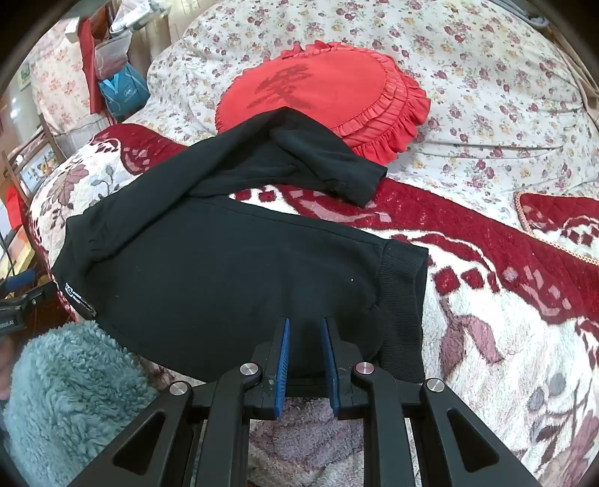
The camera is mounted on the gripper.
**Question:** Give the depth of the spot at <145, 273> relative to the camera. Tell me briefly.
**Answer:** Approximately 20.6 cm.

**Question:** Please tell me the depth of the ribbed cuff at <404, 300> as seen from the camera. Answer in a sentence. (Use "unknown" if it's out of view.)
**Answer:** Its depth is about 15.8 cm.

